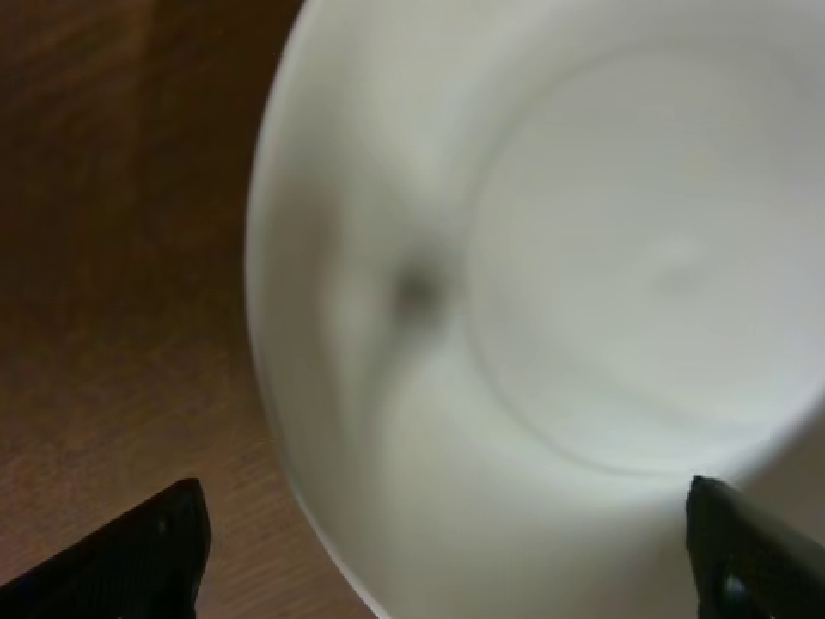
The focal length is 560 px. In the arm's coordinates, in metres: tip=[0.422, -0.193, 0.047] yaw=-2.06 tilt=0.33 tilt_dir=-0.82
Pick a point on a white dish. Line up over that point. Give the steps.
White dish: pixel (629, 258)
Spot straight below the gripper: (414, 426)
Gap right in the image ≈ 0.057 m
Gap up in the image ≈ 0.042 m
Image right, in the arm's axes = (cos(yaw), sin(yaw)) = (cos(-2.06), sin(-2.06)) = (-0.470, -0.883)
Image up, in the arm's axes = (-sin(yaw), cos(yaw)) = (0.883, -0.470)
Move = gap right × image right + gap up × image up = 0.057 × (-0.470, -0.883) + 0.042 × (0.883, -0.470) = (0.010, -0.070) m
Target = tip + move = (0.422, -0.193) + (0.010, -0.070) = (0.432, -0.263) m
Length of the move = √(0.010² + (-0.070)²) = 0.071 m
Already lined up (within 0.02 m)? 0.071 ≥ 0.02, so no
